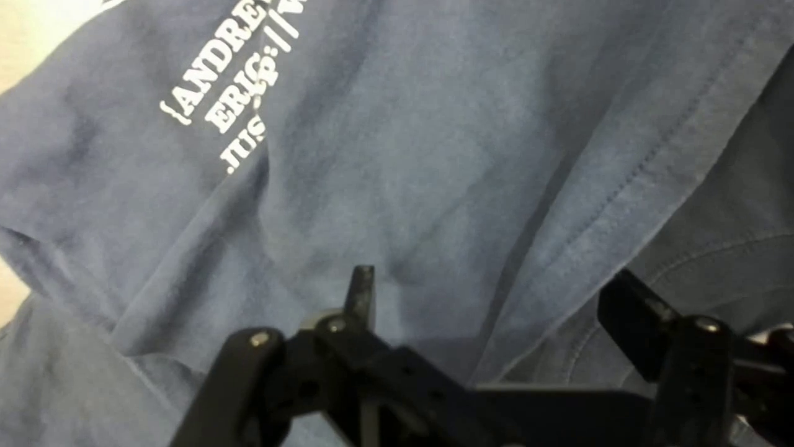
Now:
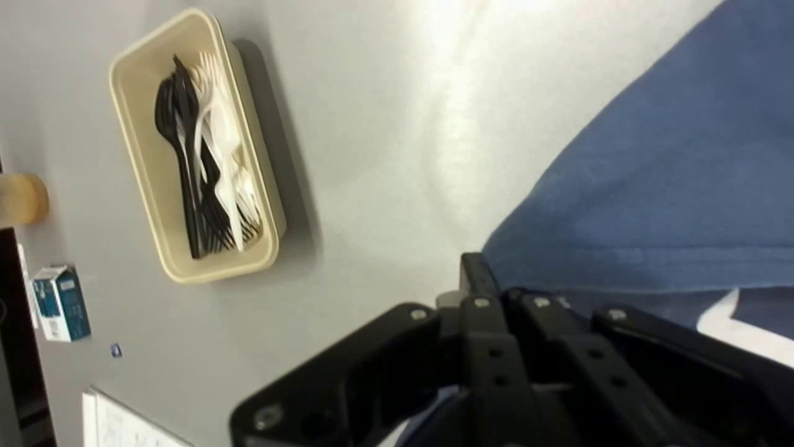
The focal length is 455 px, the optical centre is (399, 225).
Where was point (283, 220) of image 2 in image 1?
out of view
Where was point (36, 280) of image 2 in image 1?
out of view
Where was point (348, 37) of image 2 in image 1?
out of view
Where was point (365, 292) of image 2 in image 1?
out of view
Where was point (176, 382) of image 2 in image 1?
out of view
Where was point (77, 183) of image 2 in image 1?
out of view
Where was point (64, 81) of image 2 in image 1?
out of view
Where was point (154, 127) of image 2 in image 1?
out of view
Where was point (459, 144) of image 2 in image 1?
out of view
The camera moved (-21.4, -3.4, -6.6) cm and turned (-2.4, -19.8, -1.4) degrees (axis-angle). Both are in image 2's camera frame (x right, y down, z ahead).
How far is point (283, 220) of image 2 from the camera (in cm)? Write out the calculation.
In image 1: out of view, so can't triangulate
Depth ≈ 41.7 cm
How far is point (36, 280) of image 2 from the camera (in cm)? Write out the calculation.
In image 1: out of view, so can't triangulate
Depth ≈ 59.5 cm
